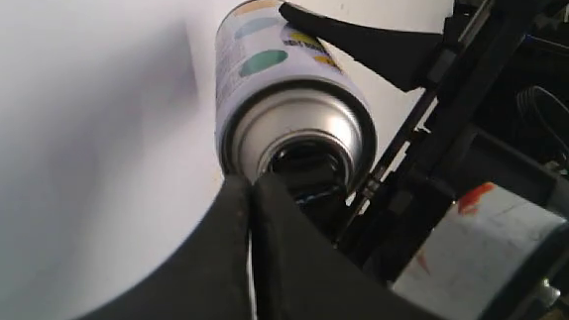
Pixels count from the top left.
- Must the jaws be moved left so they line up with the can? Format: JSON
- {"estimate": false}
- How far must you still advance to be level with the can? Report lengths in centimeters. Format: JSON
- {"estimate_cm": 4.0}
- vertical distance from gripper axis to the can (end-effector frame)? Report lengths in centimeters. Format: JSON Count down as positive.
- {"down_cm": -1.4}
